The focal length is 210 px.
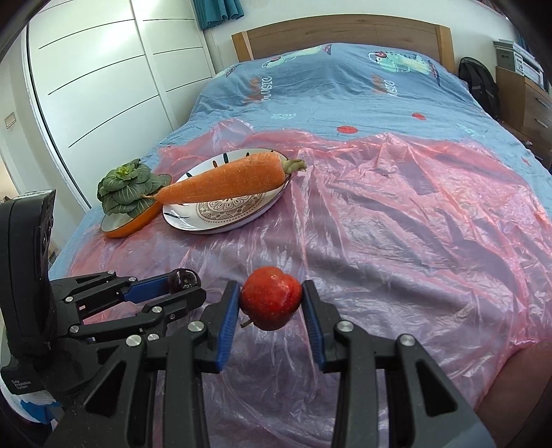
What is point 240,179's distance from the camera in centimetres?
24.4

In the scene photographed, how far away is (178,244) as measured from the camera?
233 mm

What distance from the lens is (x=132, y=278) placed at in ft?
0.497

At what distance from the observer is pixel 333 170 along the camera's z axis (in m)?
0.263

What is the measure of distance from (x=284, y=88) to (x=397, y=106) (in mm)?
476

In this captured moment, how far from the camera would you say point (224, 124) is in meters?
0.395

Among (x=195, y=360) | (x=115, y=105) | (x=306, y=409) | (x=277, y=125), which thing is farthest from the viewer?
(x=115, y=105)

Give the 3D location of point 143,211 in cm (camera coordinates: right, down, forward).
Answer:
(-19.8, -3.2, 29.3)

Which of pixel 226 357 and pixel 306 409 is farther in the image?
pixel 306 409

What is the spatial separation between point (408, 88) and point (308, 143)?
0.744m

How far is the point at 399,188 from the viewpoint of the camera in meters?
0.210

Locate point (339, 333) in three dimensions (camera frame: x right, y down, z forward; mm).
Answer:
(27, 39, 71)

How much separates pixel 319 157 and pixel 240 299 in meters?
0.242

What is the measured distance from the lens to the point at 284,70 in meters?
0.735

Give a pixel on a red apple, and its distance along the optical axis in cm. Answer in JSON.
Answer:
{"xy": [271, 296], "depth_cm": 10.2}

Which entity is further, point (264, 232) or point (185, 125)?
point (185, 125)

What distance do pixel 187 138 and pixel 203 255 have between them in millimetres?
540

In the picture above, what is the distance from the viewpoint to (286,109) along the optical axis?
56.9 cm

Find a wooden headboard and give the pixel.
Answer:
(345, 34)
